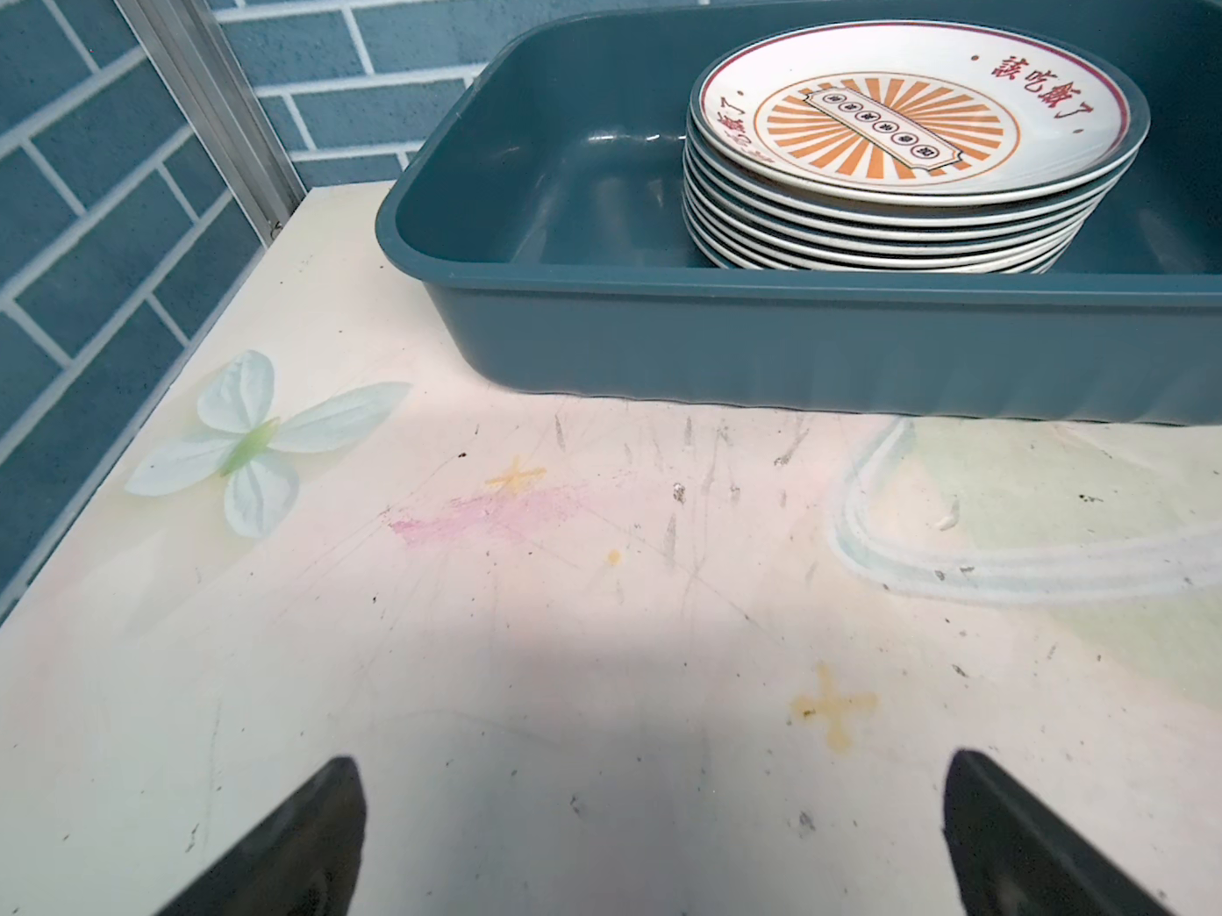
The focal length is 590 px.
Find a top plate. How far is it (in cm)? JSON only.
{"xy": [910, 110], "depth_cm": 28.0}
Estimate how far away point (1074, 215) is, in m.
0.225
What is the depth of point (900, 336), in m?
0.185
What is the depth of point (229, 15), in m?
0.365
